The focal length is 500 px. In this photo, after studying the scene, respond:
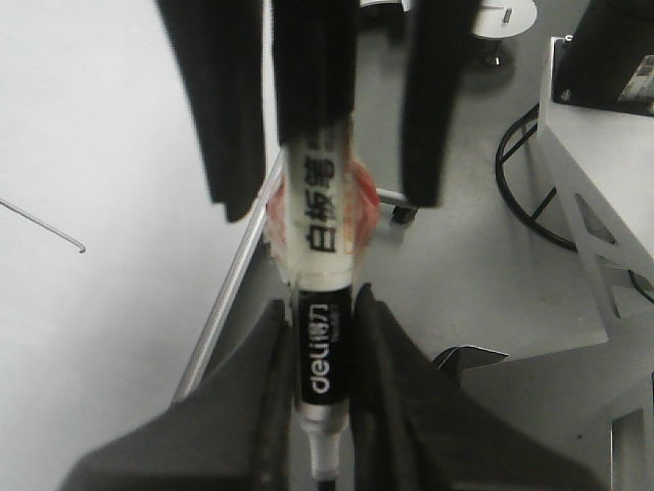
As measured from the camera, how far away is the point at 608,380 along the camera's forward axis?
52.2 centimetres

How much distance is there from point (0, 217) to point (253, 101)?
0.286 metres

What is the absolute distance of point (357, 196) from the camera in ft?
0.377

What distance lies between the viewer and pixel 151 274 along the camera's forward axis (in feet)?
1.286

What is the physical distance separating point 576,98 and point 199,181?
1.096 ft

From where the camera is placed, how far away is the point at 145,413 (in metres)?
0.385

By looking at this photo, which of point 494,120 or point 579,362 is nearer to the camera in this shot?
point 579,362

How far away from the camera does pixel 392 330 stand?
4.07 inches

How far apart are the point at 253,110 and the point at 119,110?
31.7 cm

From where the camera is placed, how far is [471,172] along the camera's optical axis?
148.3 centimetres

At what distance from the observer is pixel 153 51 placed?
0.393m

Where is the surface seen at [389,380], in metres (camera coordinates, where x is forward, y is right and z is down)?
(0.085, 0.010, 0.026)

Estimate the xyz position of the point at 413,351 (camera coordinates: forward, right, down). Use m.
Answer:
(0.096, 0.016, 0.024)

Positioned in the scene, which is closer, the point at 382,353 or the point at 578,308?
the point at 382,353

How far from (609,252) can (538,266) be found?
89.9 centimetres

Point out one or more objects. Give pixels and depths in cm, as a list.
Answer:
- white metal stand [593, 184]: 43.2 cm

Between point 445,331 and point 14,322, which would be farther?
point 445,331

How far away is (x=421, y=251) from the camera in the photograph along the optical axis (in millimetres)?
1342
